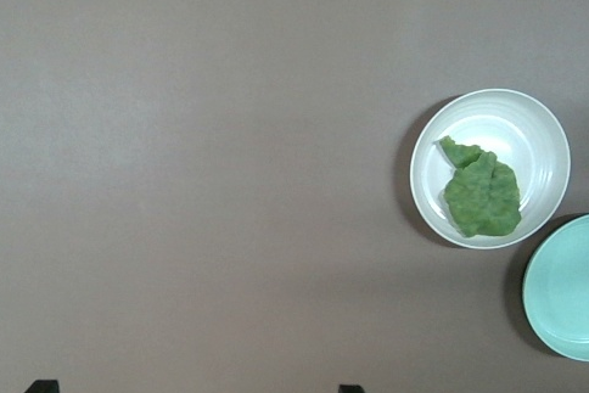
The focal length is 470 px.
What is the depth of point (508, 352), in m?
0.64
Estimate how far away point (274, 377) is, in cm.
64.4
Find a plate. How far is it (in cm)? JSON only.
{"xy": [497, 119], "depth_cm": 58.6}
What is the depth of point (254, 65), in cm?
58.8
